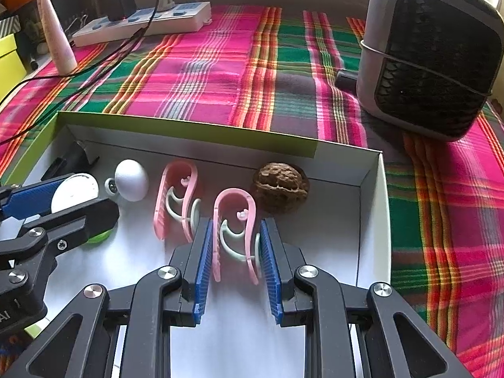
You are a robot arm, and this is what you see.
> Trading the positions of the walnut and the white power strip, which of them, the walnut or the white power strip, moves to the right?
the white power strip
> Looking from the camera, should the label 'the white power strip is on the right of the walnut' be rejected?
yes
